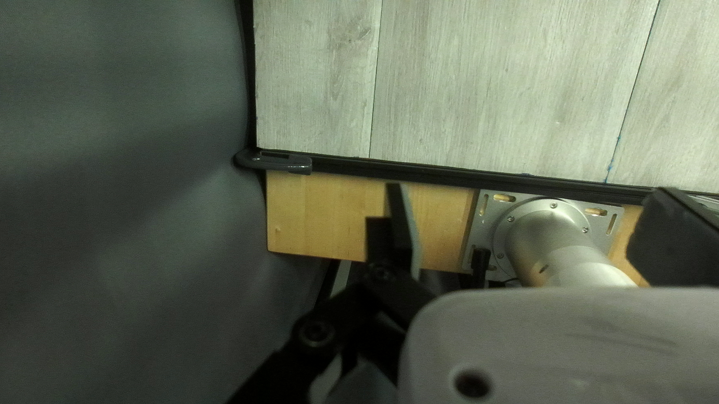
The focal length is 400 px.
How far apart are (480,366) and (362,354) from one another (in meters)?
0.045

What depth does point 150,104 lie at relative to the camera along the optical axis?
0.355 meters

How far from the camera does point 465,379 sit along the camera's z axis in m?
0.068

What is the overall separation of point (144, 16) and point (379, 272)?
35.0 centimetres

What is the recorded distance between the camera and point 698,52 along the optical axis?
18.00 inches

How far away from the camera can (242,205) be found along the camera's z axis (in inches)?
21.13

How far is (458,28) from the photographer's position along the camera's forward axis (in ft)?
1.566

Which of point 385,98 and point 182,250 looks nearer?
point 182,250

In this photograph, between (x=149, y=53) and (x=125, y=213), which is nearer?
(x=125, y=213)

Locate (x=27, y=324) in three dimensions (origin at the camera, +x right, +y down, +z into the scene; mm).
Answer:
(-204, 76, 250)

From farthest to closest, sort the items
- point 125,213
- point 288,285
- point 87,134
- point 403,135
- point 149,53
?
point 288,285
point 403,135
point 149,53
point 125,213
point 87,134

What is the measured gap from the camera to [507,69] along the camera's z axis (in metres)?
0.486

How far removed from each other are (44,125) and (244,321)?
1.124 feet

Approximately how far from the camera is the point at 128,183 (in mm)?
331

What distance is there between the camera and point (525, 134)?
51.0 centimetres

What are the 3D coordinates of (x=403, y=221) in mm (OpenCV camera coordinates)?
(14, 6, 120)

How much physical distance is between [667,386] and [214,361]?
1.542 feet

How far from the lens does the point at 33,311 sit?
0.832ft

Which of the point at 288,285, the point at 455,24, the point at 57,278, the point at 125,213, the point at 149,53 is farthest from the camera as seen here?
the point at 288,285

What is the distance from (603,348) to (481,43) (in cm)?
47.5

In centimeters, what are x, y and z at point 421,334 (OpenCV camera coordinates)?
(1.2, 2.5, 7.5)

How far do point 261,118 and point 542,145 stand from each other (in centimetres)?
36.7

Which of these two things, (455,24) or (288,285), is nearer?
(455,24)
